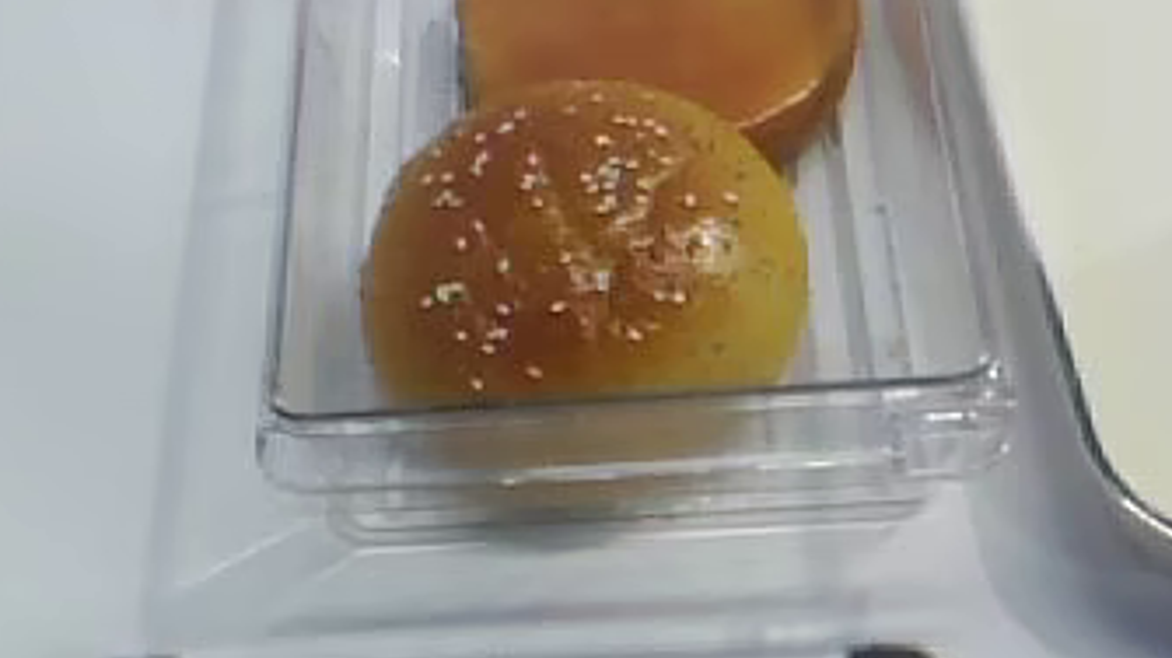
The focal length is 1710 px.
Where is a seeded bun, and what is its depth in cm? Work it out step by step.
Position in the image: (592, 243)
Edge pixels: (372, 250), (798, 228)
Span in the image = sqrt((798 - 372)^2 + (250 - 228)^2) = 427 px
Actual span: about 8.6 cm
Depth = focal length * actual span / span in the image = 1710 * 8.6 / 427 = 34.4 cm
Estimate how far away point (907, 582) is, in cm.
33.5
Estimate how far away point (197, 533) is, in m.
0.360
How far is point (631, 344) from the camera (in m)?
0.328
